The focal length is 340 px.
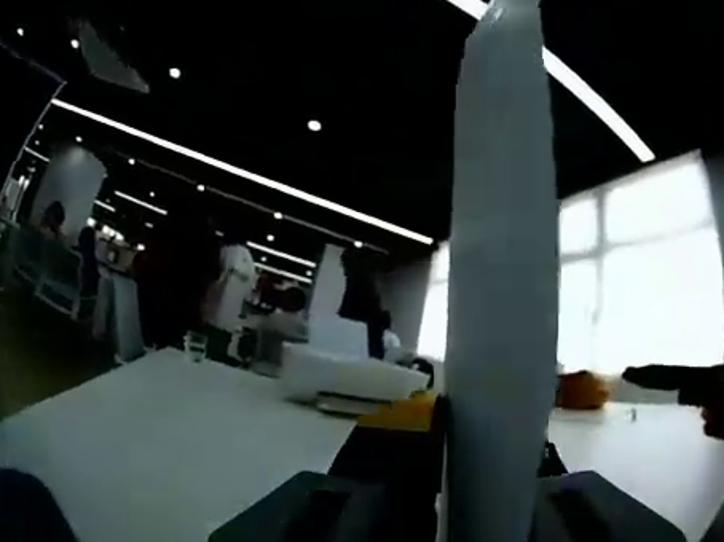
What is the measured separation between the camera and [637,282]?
2006 mm

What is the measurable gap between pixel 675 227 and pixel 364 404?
101.38 inches

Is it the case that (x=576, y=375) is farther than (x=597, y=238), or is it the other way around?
(x=597, y=238)

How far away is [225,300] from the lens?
2.599 metres

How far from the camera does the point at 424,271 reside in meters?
5.426

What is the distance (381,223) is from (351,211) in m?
0.497

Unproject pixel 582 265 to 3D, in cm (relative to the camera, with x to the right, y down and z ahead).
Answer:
(200.7, -1.6, 260.6)

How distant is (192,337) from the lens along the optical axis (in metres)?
0.998

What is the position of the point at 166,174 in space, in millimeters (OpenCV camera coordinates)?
(-3401, -1470, 4832)

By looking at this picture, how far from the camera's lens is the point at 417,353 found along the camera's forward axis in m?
4.997

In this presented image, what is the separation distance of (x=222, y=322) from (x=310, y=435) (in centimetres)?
223.8

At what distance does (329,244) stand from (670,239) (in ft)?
18.041

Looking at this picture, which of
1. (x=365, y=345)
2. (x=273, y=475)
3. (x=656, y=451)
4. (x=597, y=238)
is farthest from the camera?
(x=597, y=238)

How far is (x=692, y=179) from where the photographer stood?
5.155 feet

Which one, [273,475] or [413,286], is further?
[413,286]

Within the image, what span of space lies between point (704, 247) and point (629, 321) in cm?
85.8

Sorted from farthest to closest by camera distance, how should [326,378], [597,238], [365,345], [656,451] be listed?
[597,238] > [365,345] > [326,378] > [656,451]

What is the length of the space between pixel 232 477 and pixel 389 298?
20.039 feet

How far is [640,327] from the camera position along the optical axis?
1.893m

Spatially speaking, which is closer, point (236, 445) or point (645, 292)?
point (236, 445)

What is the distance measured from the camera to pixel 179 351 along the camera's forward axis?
1.011m

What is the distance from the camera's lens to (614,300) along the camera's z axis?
2192 millimetres

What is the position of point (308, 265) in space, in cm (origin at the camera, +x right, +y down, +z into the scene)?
(-105.7, -9.7, 658.0)
